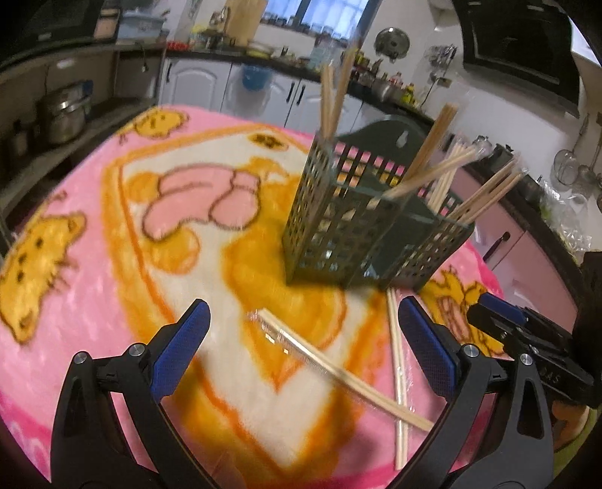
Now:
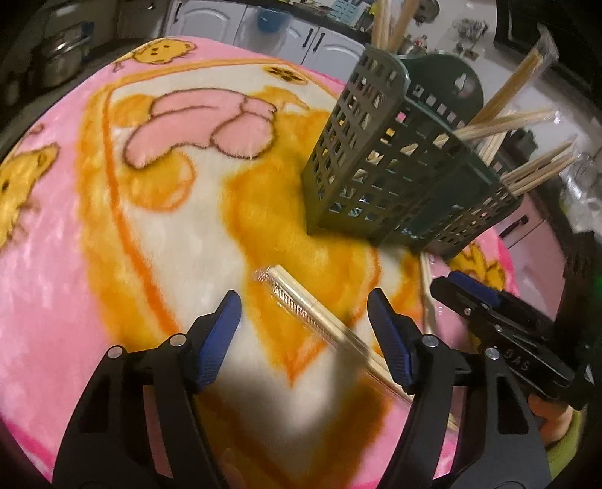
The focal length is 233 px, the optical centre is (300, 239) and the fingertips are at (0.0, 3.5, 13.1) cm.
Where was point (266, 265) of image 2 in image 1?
[255, 308]
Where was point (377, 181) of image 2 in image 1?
[333, 239]
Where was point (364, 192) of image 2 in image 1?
[323, 250]
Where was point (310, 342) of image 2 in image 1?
[290, 362]
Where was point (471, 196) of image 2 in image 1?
[418, 237]
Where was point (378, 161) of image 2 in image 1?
[327, 227]
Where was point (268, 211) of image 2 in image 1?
[256, 270]
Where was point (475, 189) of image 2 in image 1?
[420, 231]
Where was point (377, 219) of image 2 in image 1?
[339, 269]
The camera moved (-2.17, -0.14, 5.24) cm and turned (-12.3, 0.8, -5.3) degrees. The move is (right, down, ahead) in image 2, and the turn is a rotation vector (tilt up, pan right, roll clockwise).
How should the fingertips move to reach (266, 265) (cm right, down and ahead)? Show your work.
In image 1: (255, 308)
Lens distortion: too large to triangulate
Estimated depth ≈ 13.3 cm
Right of the camera = (x - centre x) · depth / focal length = (266 - 300) · 13.3 / 233 = -1.9 cm
Down from the camera = (y - centre y) · depth / focal length = (265 - 239) · 13.3 / 233 = 1.5 cm
Offset = (right, down, depth) - fingertips = (-1.9, 1.5, 13.3) - (0.0, 3.5, 13.1) = (-1.9, -2.0, 0.2) cm
If I closed now, would that point be between the fingertips? no
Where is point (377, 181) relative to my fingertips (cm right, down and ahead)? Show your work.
In image 1: (333, 239)
Lens distortion: too large to triangulate
Estimated depth ≈ 13.0 cm
Right of the camera ≈ 4.6 cm
Down from the camera ≈ -3.4 cm
Offset = (right, down, depth) - fingertips = (4.6, -3.4, 13.0) - (0.0, 3.5, 13.1) = (4.6, -6.9, -0.1) cm
If I closed now, would that point be between the fingertips? no
